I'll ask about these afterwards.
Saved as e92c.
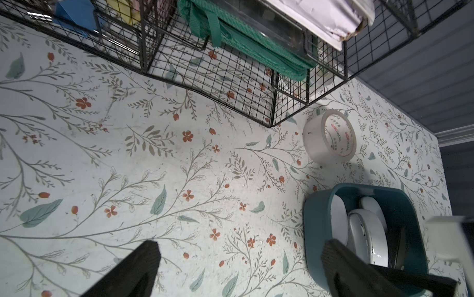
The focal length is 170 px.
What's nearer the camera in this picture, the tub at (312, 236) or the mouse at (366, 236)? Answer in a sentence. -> Between the mouse at (366, 236) and the tub at (312, 236), the nearer to the camera turns out to be the tub.
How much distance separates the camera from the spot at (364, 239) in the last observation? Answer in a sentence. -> Measured from the camera, the spot at (364, 239) in the last observation is 30.9 centimeters away.
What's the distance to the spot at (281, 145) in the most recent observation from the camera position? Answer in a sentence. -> Seen from the camera, the spot at (281, 145) in the most recent observation lies at a depth of 32.5 centimeters.
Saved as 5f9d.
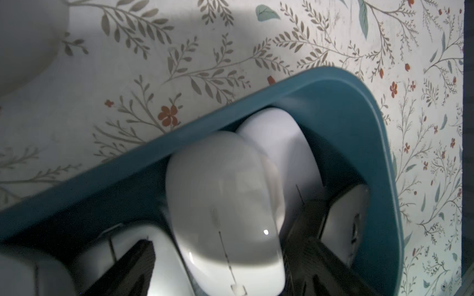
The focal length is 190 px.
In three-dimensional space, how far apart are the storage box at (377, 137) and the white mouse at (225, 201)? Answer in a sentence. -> The direct distance between the storage box at (377, 137) and the white mouse at (225, 201) works out to 9.3 centimeters.
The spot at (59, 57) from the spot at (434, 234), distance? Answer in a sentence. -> The vector from the spot at (59, 57) to the spot at (434, 234) has a length of 49.8 centimeters.
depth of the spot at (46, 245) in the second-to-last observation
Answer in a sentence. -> By my estimate, the spot at (46, 245) in the second-to-last observation is 17.4 centimeters from the camera.
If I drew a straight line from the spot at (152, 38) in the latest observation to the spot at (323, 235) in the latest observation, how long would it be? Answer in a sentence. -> Measured point to point, the spot at (152, 38) in the latest observation and the spot at (323, 235) in the latest observation are 14.3 centimeters apart.
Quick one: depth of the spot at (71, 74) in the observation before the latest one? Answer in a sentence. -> The z-distance from the camera to the spot at (71, 74) in the observation before the latest one is 21.7 centimeters.
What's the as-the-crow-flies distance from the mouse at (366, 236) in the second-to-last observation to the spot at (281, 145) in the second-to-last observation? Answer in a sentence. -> The real-world distance between the mouse at (366, 236) in the second-to-last observation and the spot at (281, 145) in the second-to-last observation is approximately 21.4 centimeters.
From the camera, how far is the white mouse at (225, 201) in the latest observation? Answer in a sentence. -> Seen from the camera, the white mouse at (225, 201) in the latest observation lies at a depth of 9.4 centimeters.
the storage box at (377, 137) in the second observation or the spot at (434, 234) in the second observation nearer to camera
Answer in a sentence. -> Between the storage box at (377, 137) in the second observation and the spot at (434, 234) in the second observation, the lens is nearest to the storage box at (377, 137) in the second observation.
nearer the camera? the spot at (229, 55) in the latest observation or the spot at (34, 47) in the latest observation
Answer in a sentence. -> For the spot at (229, 55) in the latest observation versus the spot at (34, 47) in the latest observation, closer to the camera is the spot at (34, 47) in the latest observation.
